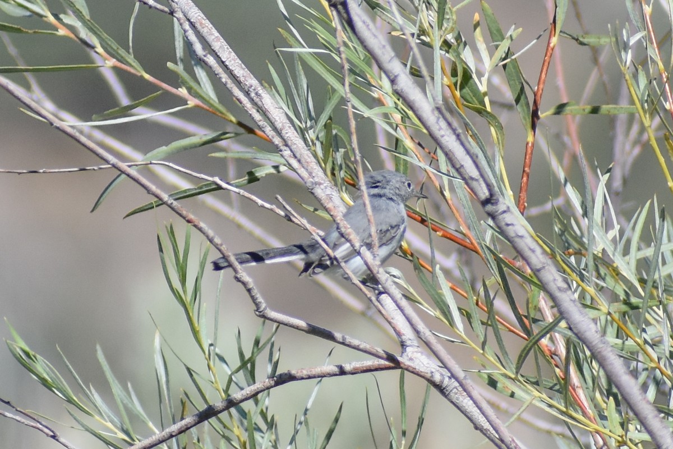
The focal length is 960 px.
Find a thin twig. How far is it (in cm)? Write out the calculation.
Location: (535, 118)
Endpoints: (519, 211), (554, 11)
Size in pixels = √((554 − 519)² + (211 − 11)²) = 203 px
Real size ≈ 9.1 cm
Distance = focal length × real size ÷ size in pixels = 960 × 9.1 ÷ 203 = 43.0 cm
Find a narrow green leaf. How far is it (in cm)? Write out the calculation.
Location: (211, 188)
Endpoints: (124, 216), (286, 168)
Size in pixels = √((286 − 124)² + (216 − 168)²) = 169 px
Real size ≈ 8.6 cm
Distance = focal length × real size ÷ size in pixels = 960 × 8.6 ÷ 169 = 48.9 cm
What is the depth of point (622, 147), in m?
0.610
